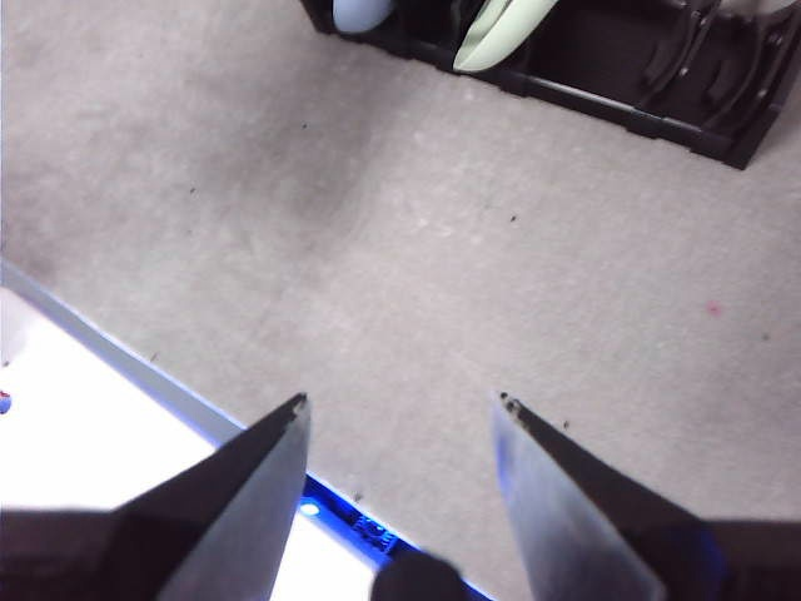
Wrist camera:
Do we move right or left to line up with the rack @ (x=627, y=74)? Right.
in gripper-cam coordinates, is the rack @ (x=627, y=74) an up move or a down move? Up.
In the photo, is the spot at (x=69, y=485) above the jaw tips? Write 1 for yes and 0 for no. 0.
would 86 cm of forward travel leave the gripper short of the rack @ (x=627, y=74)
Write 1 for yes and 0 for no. 0
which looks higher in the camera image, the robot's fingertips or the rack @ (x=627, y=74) The rack @ (x=627, y=74).
